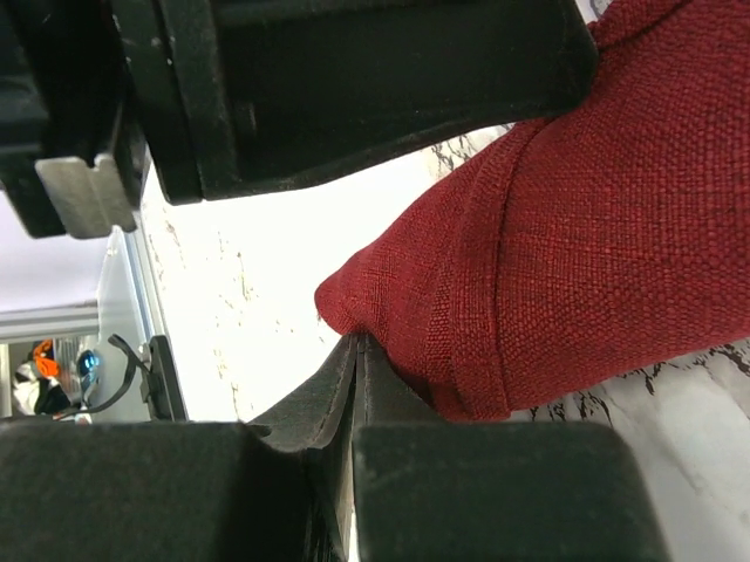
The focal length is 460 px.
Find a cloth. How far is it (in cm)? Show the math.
Location: (560, 248)
Endpoints: (509, 133), (713, 345)
Size in the image = sqrt((713 - 509)^2 + (345 - 133)^2) = 294 px
Actual size: about 5.7 cm
Depth = focal length * actual size / size in the image = 460 * 5.7 / 294 = 8.9 cm
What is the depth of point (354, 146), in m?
0.07
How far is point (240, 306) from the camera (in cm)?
27.4
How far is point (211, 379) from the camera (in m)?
0.32
